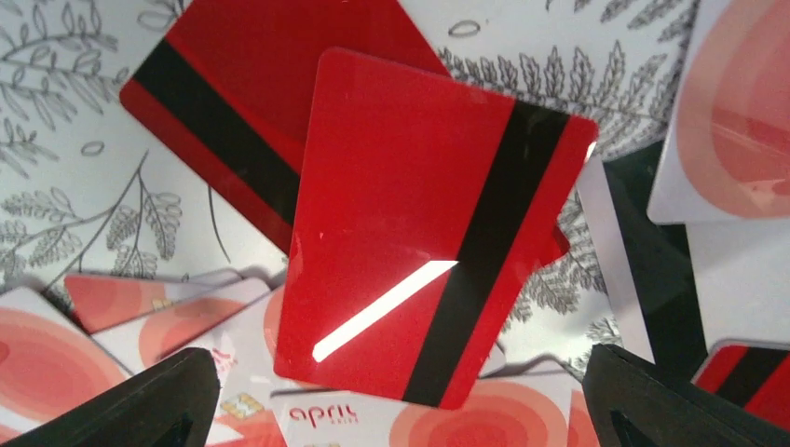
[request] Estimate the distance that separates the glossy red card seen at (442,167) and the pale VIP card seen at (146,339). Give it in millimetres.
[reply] 95 millimetres.
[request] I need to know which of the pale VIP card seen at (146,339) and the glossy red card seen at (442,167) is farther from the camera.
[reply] The pale VIP card.
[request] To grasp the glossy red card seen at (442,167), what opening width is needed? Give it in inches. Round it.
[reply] 2 inches.
